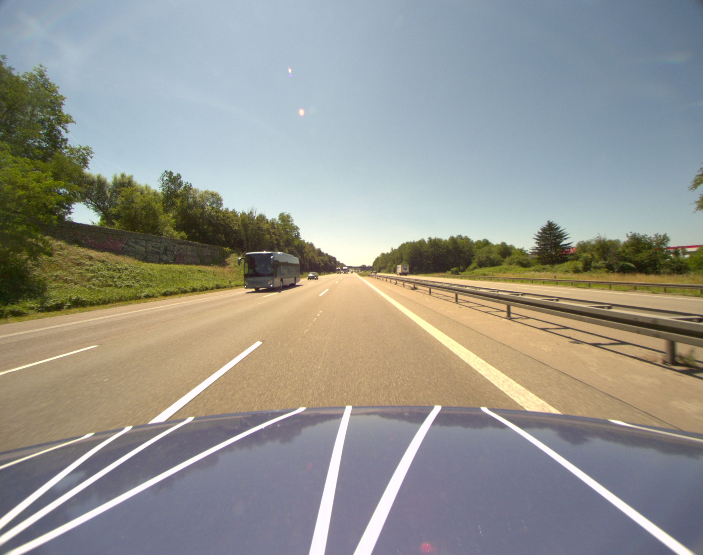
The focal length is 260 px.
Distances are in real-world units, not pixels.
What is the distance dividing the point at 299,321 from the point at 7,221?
1677 cm

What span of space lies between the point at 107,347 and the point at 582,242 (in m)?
104

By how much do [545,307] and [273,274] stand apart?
19.5m

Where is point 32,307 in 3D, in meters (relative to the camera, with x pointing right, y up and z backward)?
(-14.93, -1.39, -12.15)

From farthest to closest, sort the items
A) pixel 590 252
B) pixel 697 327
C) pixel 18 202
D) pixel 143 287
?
pixel 590 252
pixel 143 287
pixel 18 202
pixel 697 327

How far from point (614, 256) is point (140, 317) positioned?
8428 cm

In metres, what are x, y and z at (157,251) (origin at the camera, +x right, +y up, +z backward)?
(-21.66, 2.86, -29.07)

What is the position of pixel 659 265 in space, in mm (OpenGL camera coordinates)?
(66655, 2686, -57743)

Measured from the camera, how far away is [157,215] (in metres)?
32.2

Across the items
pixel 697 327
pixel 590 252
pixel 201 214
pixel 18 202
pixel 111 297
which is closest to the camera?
pixel 697 327

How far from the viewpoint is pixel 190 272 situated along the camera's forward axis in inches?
1133

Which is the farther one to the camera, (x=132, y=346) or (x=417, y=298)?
(x=417, y=298)

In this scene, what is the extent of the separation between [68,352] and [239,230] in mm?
53921

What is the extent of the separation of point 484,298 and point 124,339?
10495 millimetres

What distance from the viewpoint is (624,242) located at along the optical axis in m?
63.0

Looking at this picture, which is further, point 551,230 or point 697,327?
point 551,230

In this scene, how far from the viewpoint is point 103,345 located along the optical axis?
646cm

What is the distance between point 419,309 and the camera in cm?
1061

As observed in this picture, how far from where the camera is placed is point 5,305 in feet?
38.4

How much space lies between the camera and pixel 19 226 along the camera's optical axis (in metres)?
12.9

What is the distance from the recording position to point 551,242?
3012 inches

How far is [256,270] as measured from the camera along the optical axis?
23.2 m

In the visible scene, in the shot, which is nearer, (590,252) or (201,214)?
(201,214)
